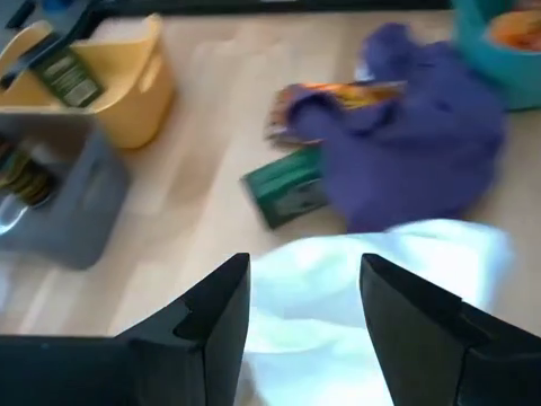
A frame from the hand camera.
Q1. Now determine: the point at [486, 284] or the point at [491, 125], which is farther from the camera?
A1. point at [491, 125]

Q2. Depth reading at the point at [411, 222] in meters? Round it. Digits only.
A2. 0.26

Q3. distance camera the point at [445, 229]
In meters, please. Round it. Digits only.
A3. 0.23

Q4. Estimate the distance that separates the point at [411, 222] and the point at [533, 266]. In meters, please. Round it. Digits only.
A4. 0.11

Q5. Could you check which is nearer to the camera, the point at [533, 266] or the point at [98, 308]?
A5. point at [533, 266]

